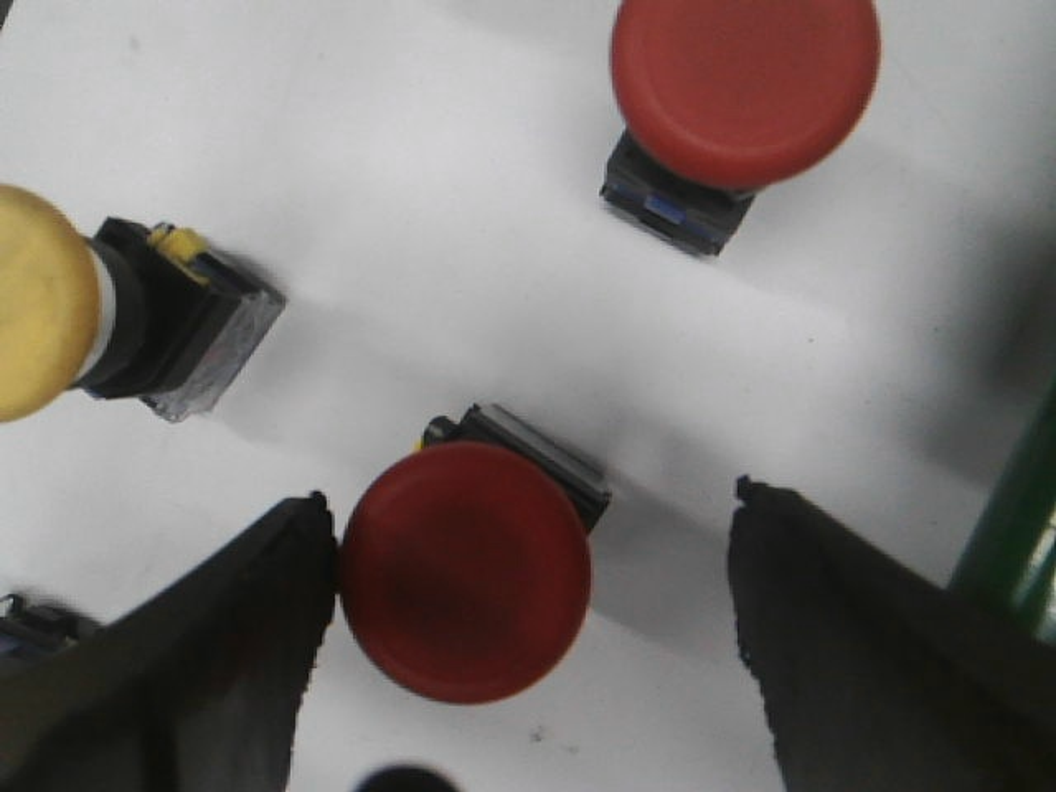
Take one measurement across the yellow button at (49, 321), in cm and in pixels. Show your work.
Actual span ≈ 3.1 cm
Opposite edges: (49, 205), (49, 401)
Span in pixels = 401 − 205 = 196 px
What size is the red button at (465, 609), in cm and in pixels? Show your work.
Actual span ≈ 3.8 cm
Opposite edges: (465, 443), (465, 702)
Span in pixels = 702 − 443 = 259 px
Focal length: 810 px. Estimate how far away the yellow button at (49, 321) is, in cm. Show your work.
Depth = focal length × actual span ÷ span in pixels = 810 × 3.1 ÷ 196 = 12.8 cm
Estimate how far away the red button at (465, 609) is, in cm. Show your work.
Depth = focal length × actual span ÷ span in pixels = 810 × 3.8 ÷ 259 = 11.9 cm
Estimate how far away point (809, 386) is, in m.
0.189
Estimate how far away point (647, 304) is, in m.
0.192
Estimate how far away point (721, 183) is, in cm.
12.0
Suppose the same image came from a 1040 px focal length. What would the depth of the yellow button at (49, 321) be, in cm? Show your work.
Depth = focal length × actual span ÷ span in pixels = 1040 × 3.1 ÷ 196 = 16.4 cm
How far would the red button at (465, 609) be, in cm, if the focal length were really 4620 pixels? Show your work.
Depth = focal length × actual span ÷ span in pixels = 4620 × 3.8 ÷ 259 = 67.8 cm
